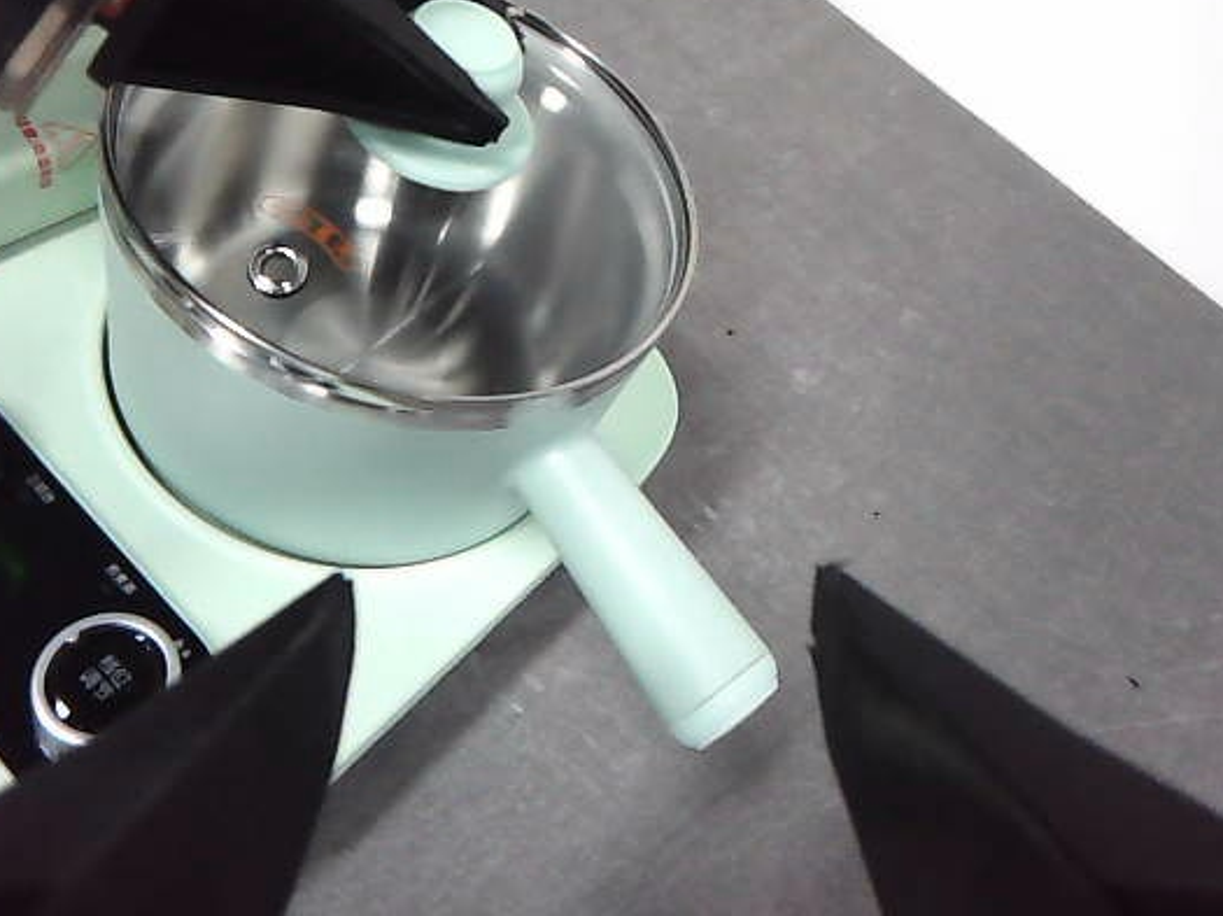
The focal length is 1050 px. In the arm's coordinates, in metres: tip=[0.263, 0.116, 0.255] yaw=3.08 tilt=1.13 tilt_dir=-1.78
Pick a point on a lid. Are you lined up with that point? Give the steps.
Lid: pixel (588, 243)
Spot straight below the gripper: below the image
Gap right in the image ≈ 0.030 m
Gap up in the image ≈ 0.176 m
Image right, in the arm's axes = (cos(yaw), sin(yaw)) = (cos(3.08), sin(3.08)) = (-0.998, 0.062)
Image up, in the arm's axes = (-sin(yaw), cos(yaw)) = (-0.062, -0.998)
Move = gap right * image right + gap up * image up = 0.030 * (-0.998, 0.062) + 0.176 * (-0.062, -0.998) = (-0.041, -0.174) m
Target = tip + move = (0.263, 0.116) + (-0.041, -0.174) = (0.222, -0.058) m
Length of the move = sqrt((-0.041)^2 + (-0.174)^2) = 0.179 m
Lined up (within 0.02 m)? 0.179 >= 0.02, so no
